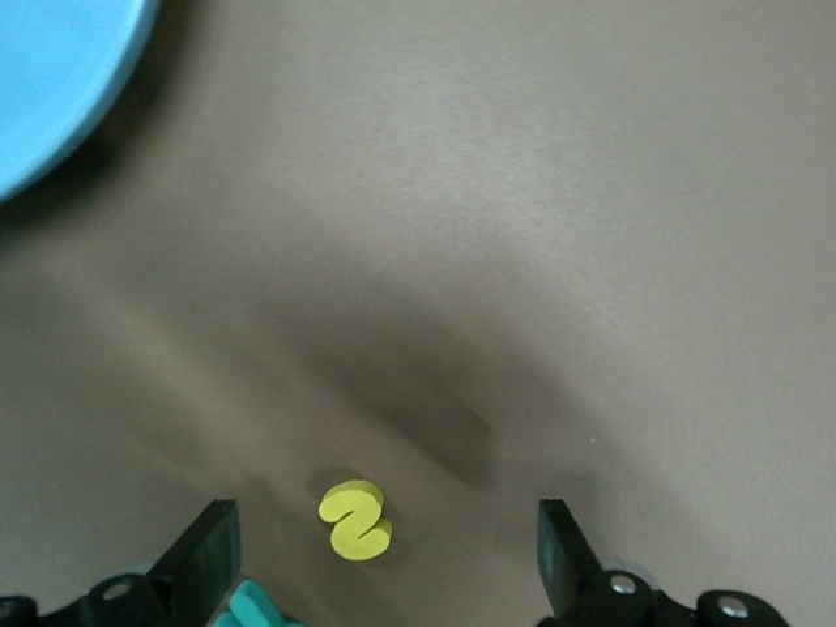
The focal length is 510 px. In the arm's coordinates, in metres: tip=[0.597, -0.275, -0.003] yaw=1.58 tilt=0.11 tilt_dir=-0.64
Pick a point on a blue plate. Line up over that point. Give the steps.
Blue plate: pixel (68, 51)
Spot straight below the gripper: (392, 502)
Offset right in the picture ≈ -0.086 m
Offset up in the picture ≈ 0.141 m
Picture right, in the arm's axes = (cos(yaw), sin(yaw)) = (cos(1.58), sin(1.58)) = (-0.009, 1.000)
Picture up, in the arm's axes = (-sin(yaw), cos(yaw)) = (-1.000, -0.009)
Move = offset right · picture right + offset up · picture up = -0.086 · (-0.009, 1.000) + 0.141 · (-1.000, -0.009) = (-0.140, -0.087) m
Target = tip + move = (0.597, -0.275) + (-0.140, -0.087) = (0.457, -0.362) m
Length of the move = √((-0.140)² + (-0.087)²) = 0.165 m
Lined up to begin with (within 0.02 m)? 0.165 ≥ 0.02, so no
